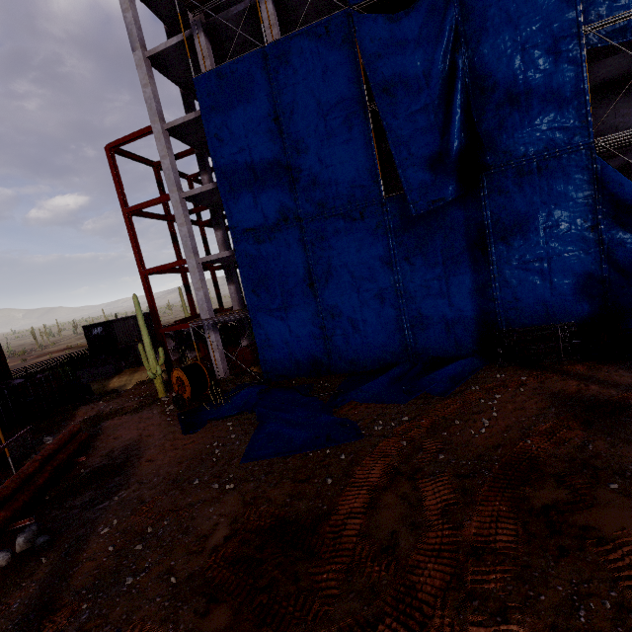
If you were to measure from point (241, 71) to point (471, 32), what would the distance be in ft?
32.9

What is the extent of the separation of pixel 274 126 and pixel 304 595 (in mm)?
17011

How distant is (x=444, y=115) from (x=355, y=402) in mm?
12328

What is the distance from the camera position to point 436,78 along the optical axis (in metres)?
12.8

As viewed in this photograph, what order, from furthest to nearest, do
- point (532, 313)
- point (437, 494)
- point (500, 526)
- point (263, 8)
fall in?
1. point (263, 8)
2. point (532, 313)
3. point (437, 494)
4. point (500, 526)

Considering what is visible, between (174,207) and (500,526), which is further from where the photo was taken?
(174,207)

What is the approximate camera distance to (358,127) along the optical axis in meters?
14.2

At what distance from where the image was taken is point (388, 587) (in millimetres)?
5305

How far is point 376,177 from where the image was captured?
1434 cm

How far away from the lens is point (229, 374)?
2100 centimetres

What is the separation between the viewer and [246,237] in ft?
54.0

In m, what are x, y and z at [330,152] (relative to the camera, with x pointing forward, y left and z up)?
(14.66, -0.66, 7.58)

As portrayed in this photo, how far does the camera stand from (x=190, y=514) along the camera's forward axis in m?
8.05

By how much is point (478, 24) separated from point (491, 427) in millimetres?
15071

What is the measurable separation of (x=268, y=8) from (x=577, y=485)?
22503 millimetres

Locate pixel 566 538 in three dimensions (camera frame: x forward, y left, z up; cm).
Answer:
(541, -429, -381)

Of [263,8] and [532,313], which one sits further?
[263,8]

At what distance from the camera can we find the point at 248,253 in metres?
16.6

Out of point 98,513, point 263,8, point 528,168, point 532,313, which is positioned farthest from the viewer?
point 263,8

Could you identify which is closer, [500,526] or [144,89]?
[500,526]

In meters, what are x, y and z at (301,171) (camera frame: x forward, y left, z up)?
(15.16, 0.69, 6.94)

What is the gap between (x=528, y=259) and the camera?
13.4m

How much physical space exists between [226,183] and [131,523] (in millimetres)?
14624
